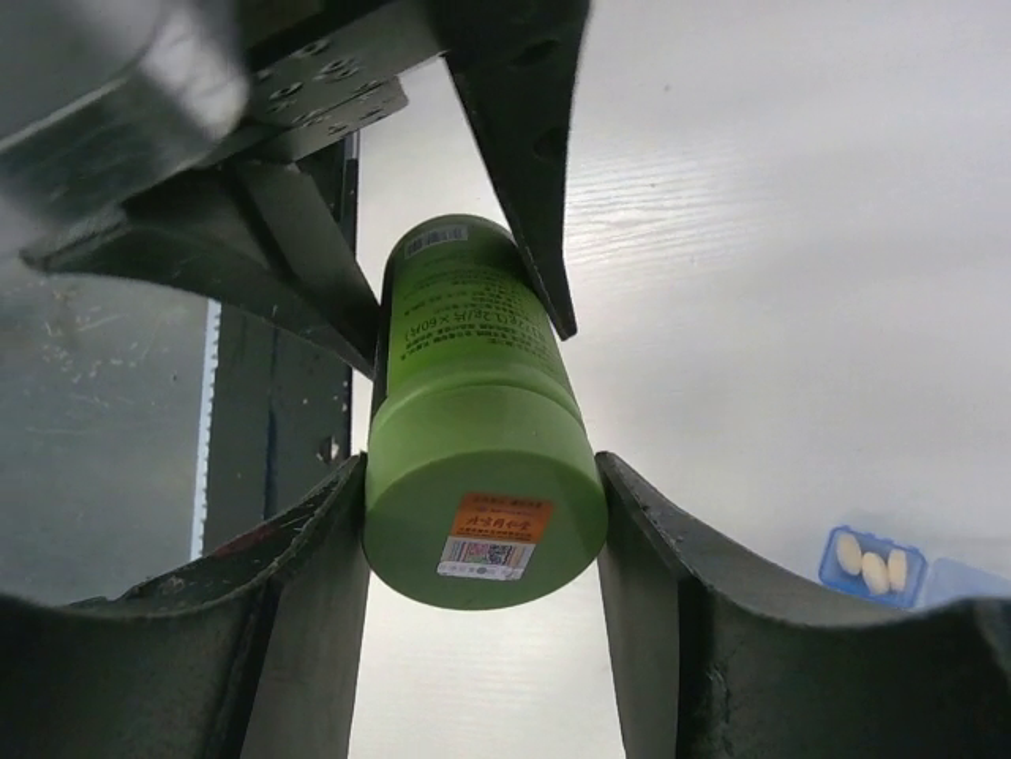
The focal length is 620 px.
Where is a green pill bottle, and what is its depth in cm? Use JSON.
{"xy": [485, 509], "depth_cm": 11.8}
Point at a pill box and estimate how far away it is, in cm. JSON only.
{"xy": [913, 577], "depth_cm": 27.6}
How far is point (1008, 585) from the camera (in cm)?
25.0
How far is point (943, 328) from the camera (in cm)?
29.8
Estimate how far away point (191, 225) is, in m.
0.111
